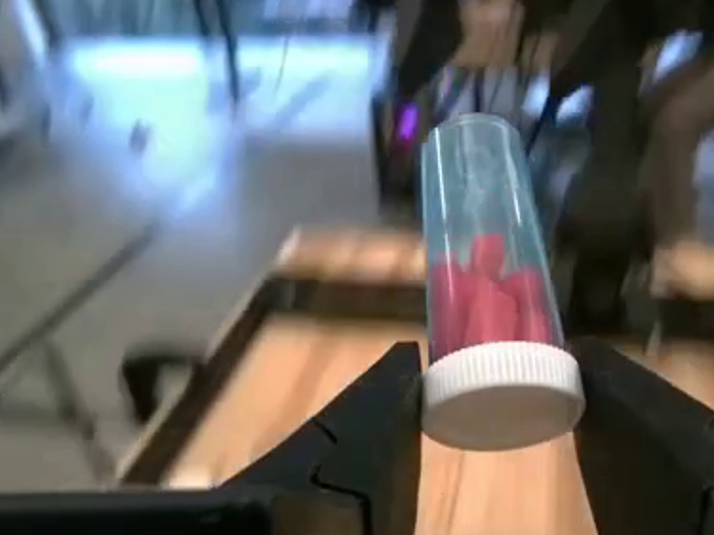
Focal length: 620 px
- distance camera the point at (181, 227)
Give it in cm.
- 286.1 cm
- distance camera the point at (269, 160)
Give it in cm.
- 343.3 cm
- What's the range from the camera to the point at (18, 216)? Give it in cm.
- 314.8 cm
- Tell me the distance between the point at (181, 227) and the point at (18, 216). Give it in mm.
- 884 mm
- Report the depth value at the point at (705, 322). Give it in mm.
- 578 mm
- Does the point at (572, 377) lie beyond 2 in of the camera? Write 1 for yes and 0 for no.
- 1
